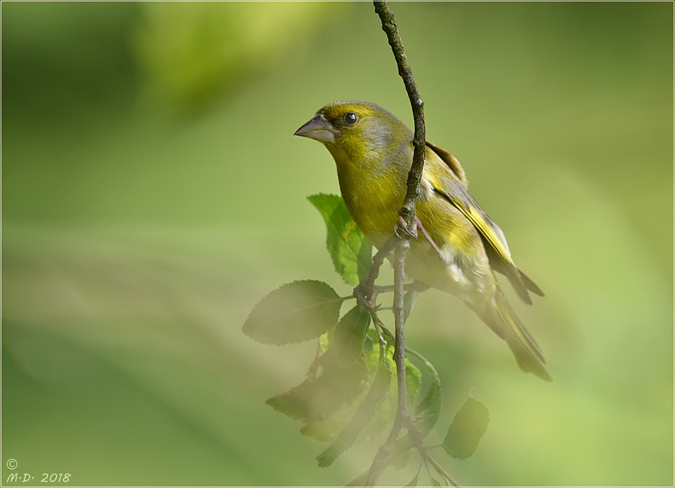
Which would the camera see as farther away: the bird located at (438,216) or the surface at (188,382)? Answer in JSON.
Answer: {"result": "surface at (188,382)"}
Which is further off, the surface at (39,377) or the green leaf located at (360,413)? Answer in JSON.
Answer: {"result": "surface at (39,377)"}
Along the viewing direction, how far away is the surface at (187,383)? (Unit: centimetres) Answer in JSON.
Answer: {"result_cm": 60.1}
How far apart are the bird located at (438,216) and the surface at (195,48) in real space, point to point? (Unit: centimetres) Answer in JSON.
Answer: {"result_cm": 26.2}
Can you measure the green leaf located at (360,413) to the surface at (187,383)? (Unit: centimetres) Answer in JSON.
Answer: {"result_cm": 30.8}
Say the depth of the surface at (195,48). (Unit: centimetres) Answer in JSON.
Answer: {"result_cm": 59.9}
What distance is there between the surface at (188,382) and the surface at (39,377)? (Unit: centimetres) Answer in JSON.
Answer: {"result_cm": 9.5}
